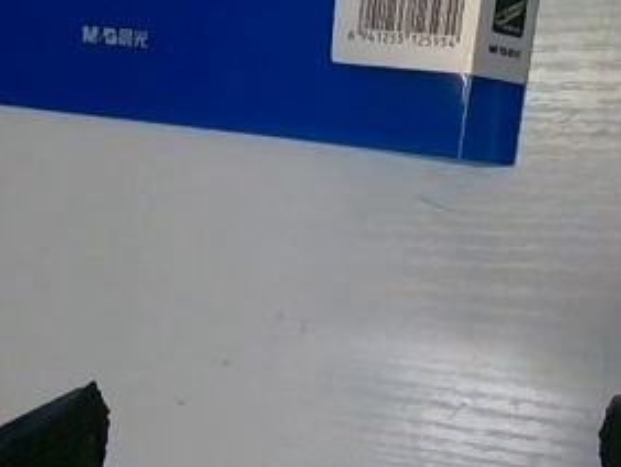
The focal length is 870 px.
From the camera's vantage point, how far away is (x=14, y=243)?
30.8cm

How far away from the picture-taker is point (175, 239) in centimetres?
28.5

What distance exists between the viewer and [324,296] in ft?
0.88

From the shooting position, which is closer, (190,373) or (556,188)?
(556,188)

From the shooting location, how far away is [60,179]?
11.80 inches

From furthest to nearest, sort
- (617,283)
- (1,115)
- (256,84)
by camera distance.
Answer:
(1,115), (256,84), (617,283)

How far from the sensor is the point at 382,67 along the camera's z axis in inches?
9.60

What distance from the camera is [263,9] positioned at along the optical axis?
26.0 cm

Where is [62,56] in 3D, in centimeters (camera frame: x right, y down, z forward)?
(-8.0, -5.7, 29.3)

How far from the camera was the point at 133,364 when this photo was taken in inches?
11.56

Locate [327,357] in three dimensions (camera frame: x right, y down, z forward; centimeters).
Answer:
(0.5, 3.9, 26.8)

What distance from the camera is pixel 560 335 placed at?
24.1 cm

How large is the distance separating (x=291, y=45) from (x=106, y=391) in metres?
0.13

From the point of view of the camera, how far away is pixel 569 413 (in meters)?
0.24

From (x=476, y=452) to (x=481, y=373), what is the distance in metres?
0.02

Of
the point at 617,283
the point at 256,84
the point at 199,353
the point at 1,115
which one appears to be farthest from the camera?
the point at 1,115

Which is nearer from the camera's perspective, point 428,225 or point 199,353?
point 428,225

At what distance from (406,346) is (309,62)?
0.290 ft

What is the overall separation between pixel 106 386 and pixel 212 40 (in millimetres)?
121

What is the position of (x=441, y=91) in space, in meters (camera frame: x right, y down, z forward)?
(0.036, -0.038, 0.237)

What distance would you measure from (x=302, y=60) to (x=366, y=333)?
0.08 metres

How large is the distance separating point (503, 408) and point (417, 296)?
0.138 ft
